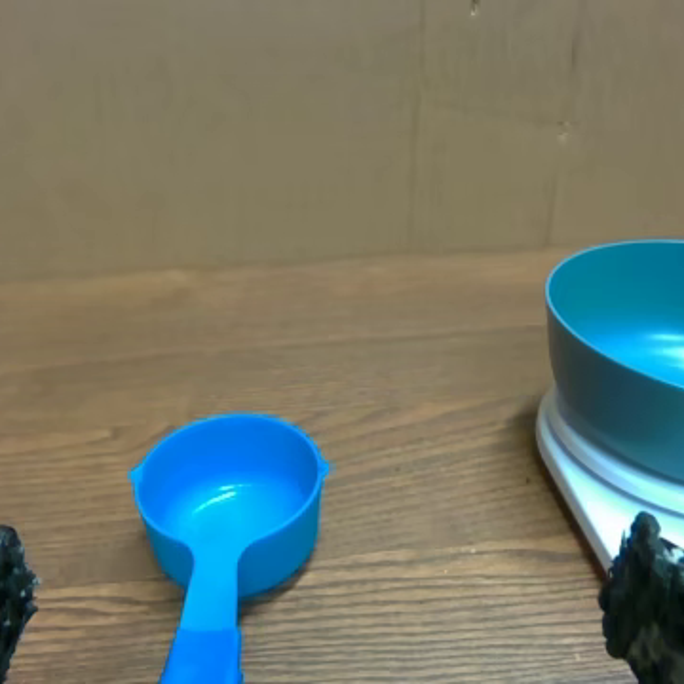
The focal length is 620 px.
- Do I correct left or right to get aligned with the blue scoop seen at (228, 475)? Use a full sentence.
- Compared with the jaws, the blue scoop seen at (228, 475) is off to the left.
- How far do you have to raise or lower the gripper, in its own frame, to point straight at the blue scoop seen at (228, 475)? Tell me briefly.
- Move the gripper 13.8 centimetres down.
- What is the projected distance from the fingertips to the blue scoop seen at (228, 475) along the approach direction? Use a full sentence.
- Only counting the approach direction, the blue scoop seen at (228, 475) is forward of the fingertip plane by 19.6 centimetres.
